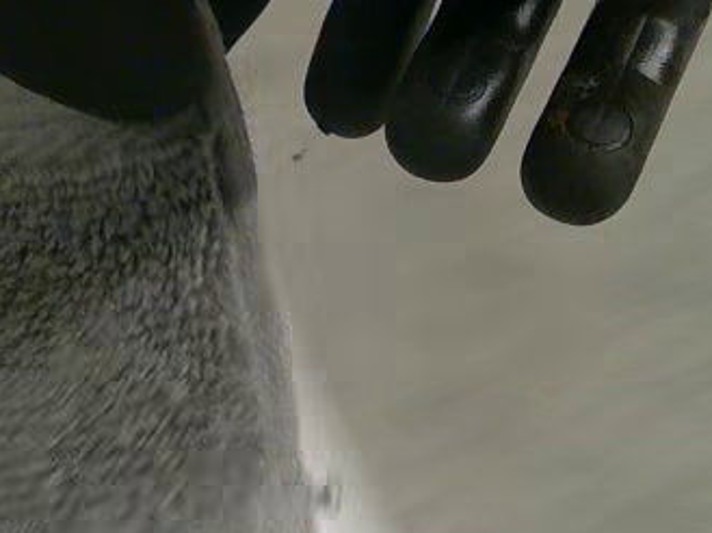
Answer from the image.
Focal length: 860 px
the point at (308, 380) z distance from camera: 58.8 cm
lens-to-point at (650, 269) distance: 53.4 cm
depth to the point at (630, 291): 54.1 cm
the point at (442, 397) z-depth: 59.1 cm
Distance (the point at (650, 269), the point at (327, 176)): 21.4 cm
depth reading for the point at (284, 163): 58.2 cm
